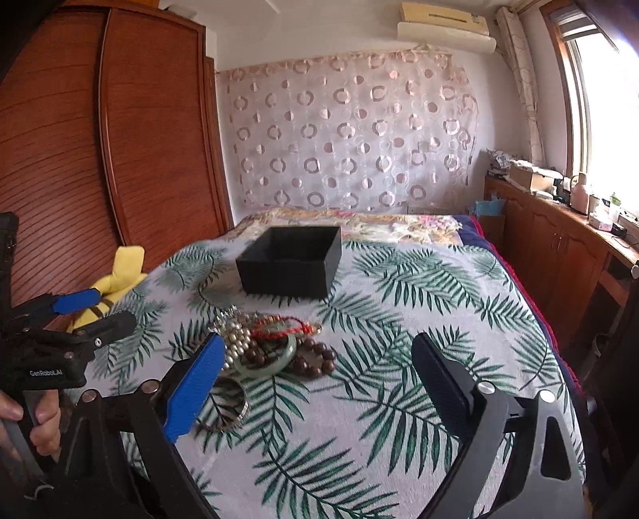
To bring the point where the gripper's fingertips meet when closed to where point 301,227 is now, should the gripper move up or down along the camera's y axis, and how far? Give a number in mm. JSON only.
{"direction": "up", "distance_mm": 107}

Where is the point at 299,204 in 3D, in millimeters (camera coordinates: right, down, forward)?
(-180, -617, 2287)

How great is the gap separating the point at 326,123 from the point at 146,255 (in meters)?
1.753

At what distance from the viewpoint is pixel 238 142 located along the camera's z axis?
2076 millimetres

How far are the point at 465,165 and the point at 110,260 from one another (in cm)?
250.4

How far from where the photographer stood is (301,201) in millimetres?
2264

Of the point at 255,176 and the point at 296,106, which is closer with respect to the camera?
the point at 296,106

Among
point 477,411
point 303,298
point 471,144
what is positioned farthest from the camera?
point 471,144

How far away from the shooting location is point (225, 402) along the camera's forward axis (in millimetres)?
196

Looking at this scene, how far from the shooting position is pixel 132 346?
257mm

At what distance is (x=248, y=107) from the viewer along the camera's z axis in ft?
6.188

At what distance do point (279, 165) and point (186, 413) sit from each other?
91.46 inches

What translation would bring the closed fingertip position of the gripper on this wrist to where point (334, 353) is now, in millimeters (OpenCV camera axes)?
(15, 46, 104)

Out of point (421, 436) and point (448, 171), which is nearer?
point (421, 436)

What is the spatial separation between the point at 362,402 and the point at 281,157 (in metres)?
2.253

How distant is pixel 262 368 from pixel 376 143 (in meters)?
2.090

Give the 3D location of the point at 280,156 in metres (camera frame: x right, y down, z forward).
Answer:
(-0.352, -1.045, 2.089)

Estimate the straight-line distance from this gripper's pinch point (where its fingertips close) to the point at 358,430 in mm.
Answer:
106

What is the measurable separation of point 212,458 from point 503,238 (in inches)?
81.90

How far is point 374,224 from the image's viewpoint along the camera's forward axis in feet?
4.487

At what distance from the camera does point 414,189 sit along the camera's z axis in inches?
78.04

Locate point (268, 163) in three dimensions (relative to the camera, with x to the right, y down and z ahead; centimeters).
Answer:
(-47.2, -100.3, 213.8)

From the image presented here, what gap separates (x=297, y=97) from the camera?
5.848 feet

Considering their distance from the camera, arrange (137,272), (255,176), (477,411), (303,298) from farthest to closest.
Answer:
(255,176), (137,272), (303,298), (477,411)

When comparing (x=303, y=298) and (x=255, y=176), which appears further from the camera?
(x=255, y=176)

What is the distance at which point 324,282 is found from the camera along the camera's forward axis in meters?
0.310

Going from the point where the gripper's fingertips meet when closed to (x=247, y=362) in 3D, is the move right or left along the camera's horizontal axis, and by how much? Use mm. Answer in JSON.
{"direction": "left", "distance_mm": 74}
